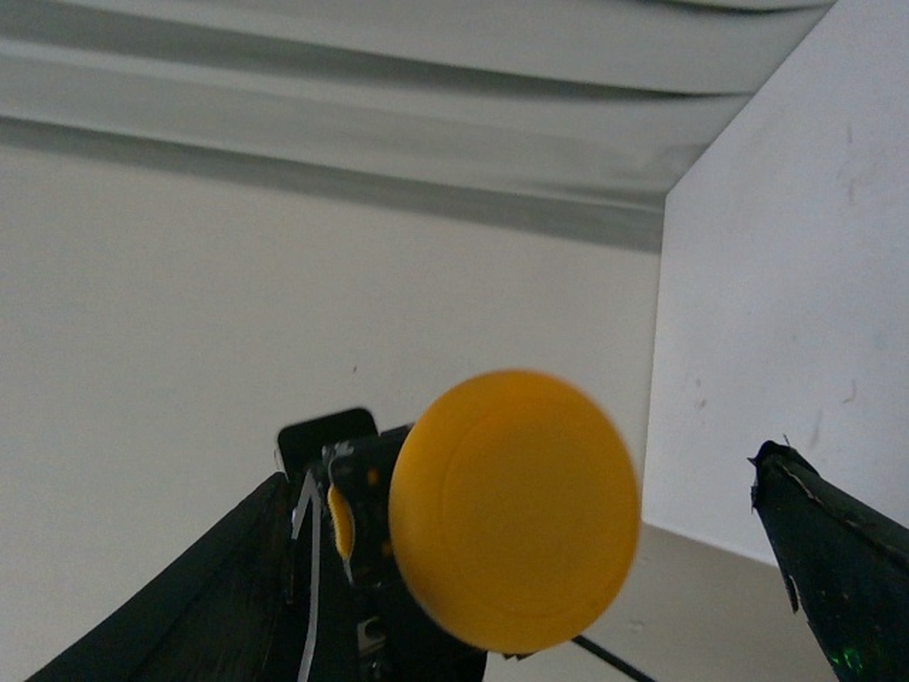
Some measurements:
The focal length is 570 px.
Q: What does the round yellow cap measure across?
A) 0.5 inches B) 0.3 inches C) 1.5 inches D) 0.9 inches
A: C) 1.5 inches
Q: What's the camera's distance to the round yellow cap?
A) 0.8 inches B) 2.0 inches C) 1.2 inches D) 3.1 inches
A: D) 3.1 inches
